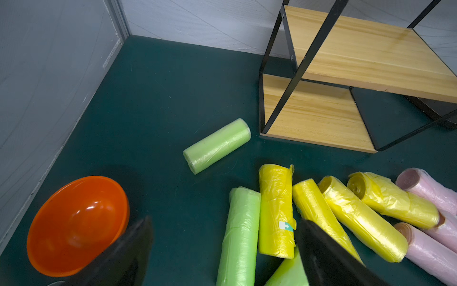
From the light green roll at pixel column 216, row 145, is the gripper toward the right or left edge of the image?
right
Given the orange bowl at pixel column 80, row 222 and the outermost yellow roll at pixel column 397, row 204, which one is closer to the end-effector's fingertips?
orange bowl
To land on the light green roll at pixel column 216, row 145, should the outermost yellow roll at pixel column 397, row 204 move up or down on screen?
up
